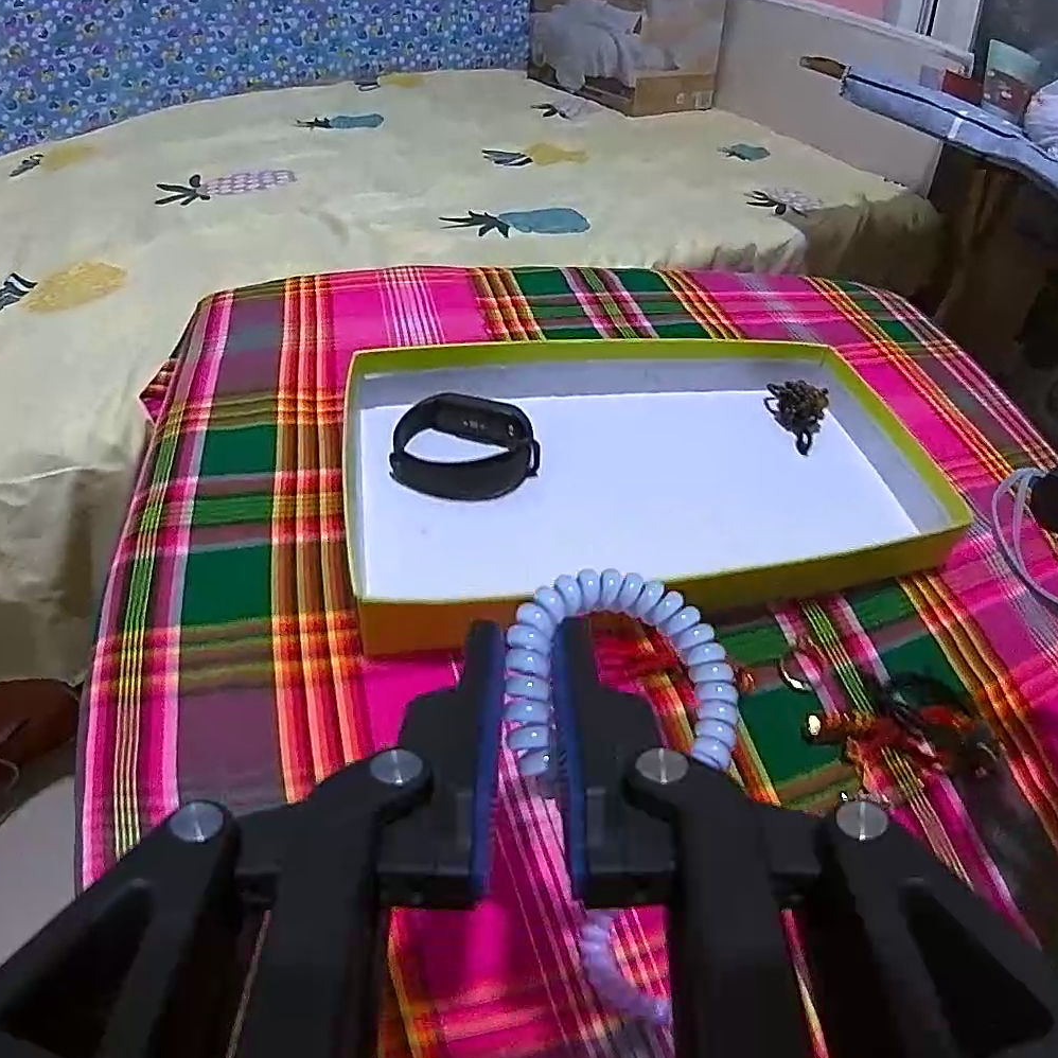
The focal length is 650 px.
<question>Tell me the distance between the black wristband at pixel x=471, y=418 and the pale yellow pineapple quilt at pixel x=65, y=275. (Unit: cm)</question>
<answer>around 56.6 cm</answer>
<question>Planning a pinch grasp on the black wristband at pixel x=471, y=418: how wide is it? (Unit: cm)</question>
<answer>around 6.8 cm</answer>
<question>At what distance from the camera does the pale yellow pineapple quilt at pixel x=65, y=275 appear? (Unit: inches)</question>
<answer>around 21.9 in</answer>
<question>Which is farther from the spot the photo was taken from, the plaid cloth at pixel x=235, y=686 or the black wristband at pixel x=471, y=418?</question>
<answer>the black wristband</answer>
